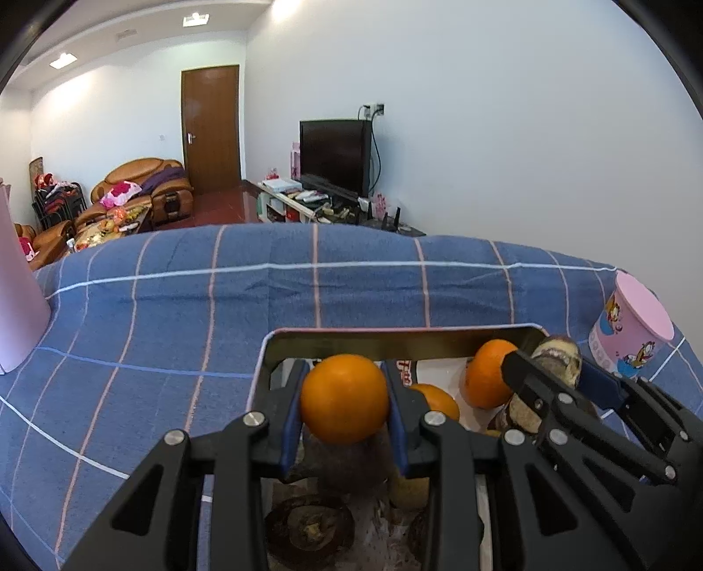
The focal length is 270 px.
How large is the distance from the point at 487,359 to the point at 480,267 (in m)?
0.108

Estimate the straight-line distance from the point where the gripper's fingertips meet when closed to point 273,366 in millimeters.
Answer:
58

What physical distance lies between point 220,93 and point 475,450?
14.653ft

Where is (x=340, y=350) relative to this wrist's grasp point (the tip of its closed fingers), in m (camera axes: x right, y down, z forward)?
(-0.002, -0.002, 0.042)

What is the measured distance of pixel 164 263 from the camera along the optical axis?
21.1 centimetres

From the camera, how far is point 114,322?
7.64 inches

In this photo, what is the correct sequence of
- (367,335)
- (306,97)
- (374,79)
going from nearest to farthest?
(367,335), (374,79), (306,97)

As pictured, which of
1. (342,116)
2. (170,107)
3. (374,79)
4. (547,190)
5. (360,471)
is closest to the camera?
(360,471)

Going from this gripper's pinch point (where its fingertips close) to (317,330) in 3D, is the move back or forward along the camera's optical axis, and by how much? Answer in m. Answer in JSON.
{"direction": "forward", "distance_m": 0.028}

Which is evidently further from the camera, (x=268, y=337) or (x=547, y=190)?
(x=547, y=190)

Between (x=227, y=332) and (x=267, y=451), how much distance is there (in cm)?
15.3

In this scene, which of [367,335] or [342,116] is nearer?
[367,335]

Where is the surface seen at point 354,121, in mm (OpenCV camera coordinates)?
(58, -971, 1220)

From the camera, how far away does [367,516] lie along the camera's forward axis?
107mm

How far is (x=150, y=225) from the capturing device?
66.50 inches

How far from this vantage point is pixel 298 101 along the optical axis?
185.4 cm

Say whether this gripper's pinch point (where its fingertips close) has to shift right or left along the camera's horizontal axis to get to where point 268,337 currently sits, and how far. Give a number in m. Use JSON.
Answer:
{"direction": "left", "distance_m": 0.043}

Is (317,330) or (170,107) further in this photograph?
(170,107)

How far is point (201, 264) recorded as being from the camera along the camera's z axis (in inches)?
8.38

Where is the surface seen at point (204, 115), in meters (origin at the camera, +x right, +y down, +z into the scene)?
(-2.007, -2.672, 2.814)

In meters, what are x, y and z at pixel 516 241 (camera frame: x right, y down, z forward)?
(0.686, -0.234, 0.888)

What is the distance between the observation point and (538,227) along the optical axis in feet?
2.570

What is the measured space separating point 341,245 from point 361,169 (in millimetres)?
1289

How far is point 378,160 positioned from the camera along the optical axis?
1.375 m

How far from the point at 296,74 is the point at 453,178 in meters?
1.865

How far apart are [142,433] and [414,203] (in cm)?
139.1

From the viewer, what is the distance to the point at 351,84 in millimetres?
1311
